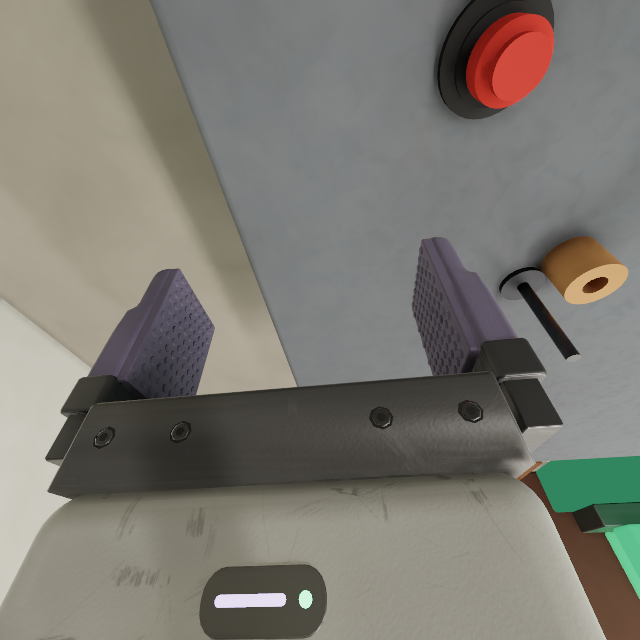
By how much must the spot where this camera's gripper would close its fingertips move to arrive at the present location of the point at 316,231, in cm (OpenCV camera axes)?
(0.2, -10.1, 25.7)

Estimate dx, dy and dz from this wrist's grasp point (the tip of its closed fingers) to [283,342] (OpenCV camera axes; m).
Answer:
(-0.061, 0.056, 0.429)

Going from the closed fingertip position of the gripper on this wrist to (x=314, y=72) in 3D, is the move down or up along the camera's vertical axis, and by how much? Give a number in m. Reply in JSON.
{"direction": "up", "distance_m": 0.209}

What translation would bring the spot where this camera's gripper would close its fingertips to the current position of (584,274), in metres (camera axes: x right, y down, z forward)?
(0.334, -0.043, 0.239)

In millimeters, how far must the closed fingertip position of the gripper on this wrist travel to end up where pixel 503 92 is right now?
246

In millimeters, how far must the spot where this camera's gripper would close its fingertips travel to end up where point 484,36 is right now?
264

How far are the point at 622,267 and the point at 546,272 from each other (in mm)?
77

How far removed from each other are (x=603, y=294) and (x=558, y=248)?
0.269 feet

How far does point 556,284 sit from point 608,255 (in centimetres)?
6.0

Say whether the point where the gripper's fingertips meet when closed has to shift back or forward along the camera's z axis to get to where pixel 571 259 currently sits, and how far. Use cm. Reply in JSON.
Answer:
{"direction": "forward", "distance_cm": 25.6}

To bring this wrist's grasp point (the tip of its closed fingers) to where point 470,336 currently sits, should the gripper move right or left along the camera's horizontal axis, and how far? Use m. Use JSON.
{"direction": "right", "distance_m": 0.047}

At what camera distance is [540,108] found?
29.1 cm

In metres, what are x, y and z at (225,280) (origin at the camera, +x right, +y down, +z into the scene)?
(-0.488, -0.204, 1.545)

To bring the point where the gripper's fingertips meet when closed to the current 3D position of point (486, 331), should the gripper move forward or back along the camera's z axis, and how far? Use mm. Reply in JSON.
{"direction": "back", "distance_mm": 51}

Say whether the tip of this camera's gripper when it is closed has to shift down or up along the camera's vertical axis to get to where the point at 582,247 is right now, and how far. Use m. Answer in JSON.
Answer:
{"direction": "up", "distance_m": 0.080}

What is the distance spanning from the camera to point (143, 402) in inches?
2.81

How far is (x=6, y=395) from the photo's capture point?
1.59m

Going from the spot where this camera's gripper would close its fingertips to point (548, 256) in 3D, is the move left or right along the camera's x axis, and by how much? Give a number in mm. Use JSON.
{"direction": "right", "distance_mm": 325}

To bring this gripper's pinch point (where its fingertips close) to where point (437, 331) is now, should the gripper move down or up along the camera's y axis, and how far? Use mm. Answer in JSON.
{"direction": "down", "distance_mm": 17}

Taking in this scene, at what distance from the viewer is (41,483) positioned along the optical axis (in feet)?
5.63
